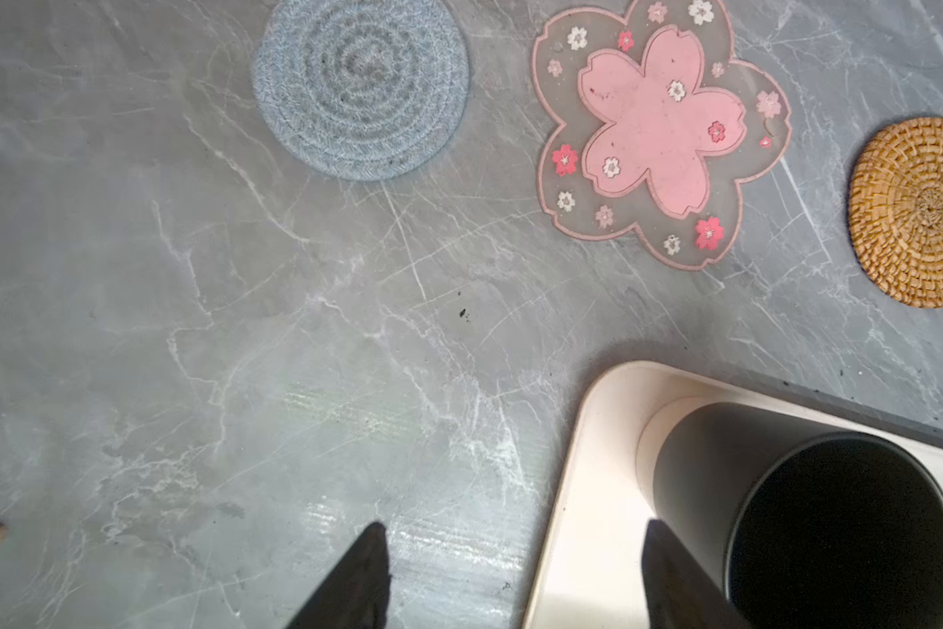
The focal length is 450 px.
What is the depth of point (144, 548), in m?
0.224
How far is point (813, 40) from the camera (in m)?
0.266
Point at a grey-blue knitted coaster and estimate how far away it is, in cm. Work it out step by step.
Location: (362, 71)
Edges: (282, 144), (444, 2)
Size in pixels = sqrt((444 - 282)^2 + (144 - 2)^2) = 215 px
Real size: about 11.0 cm
Distance from the camera = focal length * real size / size in pixels = 450 * 11.0 / 215 = 23.0 cm
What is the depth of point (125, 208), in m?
0.224
